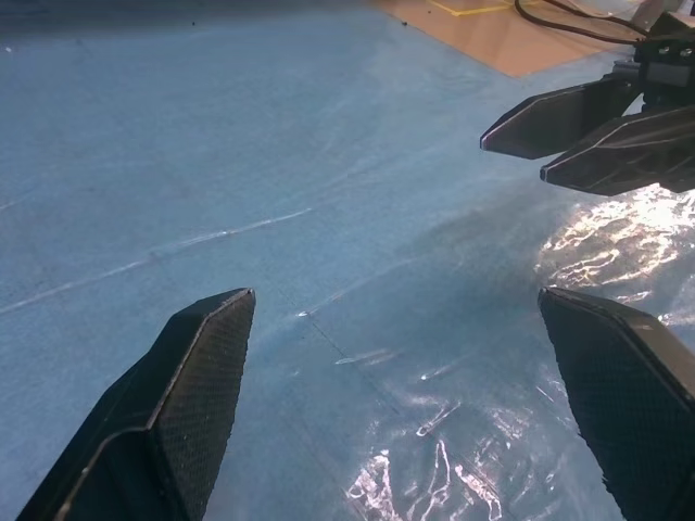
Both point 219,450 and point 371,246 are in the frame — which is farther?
point 371,246

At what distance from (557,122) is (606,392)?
149 mm

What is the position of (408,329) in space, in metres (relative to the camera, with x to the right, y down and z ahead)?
(0.026, 0.029, 0.188)

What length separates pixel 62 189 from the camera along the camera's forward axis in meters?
0.21

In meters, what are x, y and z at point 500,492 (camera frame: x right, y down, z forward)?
(0.052, 0.079, 0.147)

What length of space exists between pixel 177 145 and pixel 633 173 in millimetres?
229

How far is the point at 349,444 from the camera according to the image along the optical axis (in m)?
0.15

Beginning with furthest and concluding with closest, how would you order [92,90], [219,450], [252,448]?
[92,90] > [252,448] > [219,450]

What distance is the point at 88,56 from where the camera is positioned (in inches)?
12.06

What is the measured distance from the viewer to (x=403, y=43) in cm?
43.5

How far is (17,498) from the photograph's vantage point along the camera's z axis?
0.12 meters

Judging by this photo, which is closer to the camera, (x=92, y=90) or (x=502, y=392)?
(x=502, y=392)

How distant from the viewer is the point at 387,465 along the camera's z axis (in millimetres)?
146

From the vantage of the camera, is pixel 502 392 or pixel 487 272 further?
pixel 487 272

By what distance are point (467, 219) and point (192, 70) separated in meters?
0.23

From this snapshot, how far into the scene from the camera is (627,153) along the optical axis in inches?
5.54

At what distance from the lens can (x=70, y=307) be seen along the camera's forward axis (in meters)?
0.17

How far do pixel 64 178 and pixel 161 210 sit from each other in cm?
5.6

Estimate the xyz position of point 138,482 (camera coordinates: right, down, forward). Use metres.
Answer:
(-0.030, 0.031, 0.060)

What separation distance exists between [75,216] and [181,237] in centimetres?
5.2

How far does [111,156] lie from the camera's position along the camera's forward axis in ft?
0.77

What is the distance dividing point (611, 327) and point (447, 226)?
0.567ft

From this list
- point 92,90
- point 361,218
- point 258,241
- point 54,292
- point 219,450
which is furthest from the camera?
point 92,90
